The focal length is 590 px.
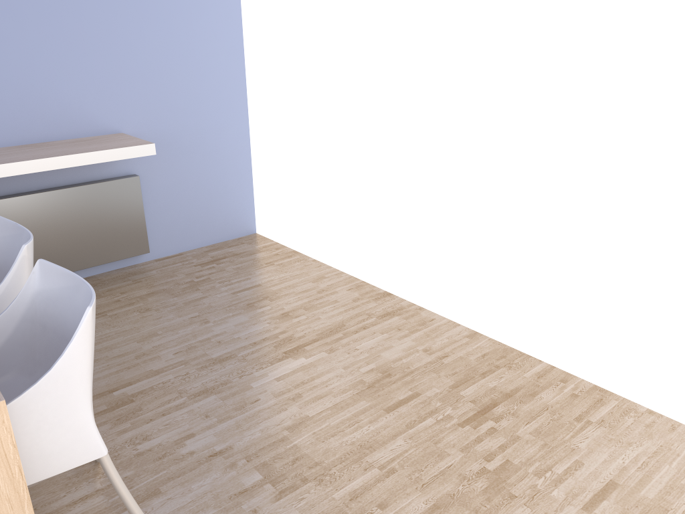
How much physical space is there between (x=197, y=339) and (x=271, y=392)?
61 centimetres

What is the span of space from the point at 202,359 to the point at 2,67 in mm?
1855

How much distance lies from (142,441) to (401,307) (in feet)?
4.99

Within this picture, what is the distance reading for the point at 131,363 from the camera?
8.91 ft

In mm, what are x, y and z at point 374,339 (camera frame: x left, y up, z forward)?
(-158, -403, 2894)

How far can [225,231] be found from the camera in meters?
4.22

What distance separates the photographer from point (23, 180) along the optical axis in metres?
3.28

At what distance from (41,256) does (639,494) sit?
3.13m

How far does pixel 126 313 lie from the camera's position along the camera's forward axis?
3183 millimetres

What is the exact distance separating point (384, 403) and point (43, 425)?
132 cm

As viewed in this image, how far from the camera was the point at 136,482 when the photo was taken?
6.58 ft

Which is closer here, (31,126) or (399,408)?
(399,408)

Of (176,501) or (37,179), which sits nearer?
(176,501)

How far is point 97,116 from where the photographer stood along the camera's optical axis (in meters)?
3.43

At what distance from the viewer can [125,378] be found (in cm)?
260

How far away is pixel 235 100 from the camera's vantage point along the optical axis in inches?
157

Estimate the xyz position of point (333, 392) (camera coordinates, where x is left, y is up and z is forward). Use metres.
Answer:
(0.04, -0.57, 2.48)

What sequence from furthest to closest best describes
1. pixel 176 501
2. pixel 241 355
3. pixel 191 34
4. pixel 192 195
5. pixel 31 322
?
pixel 192 195
pixel 191 34
pixel 241 355
pixel 176 501
pixel 31 322

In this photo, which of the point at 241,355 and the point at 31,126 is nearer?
the point at 241,355

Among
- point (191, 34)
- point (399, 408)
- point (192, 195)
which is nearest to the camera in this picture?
point (399, 408)

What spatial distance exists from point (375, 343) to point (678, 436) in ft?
4.24

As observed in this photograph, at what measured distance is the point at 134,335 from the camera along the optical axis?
2.96 metres

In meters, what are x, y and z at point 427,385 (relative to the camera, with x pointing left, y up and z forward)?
(-0.36, -0.55, 2.53)
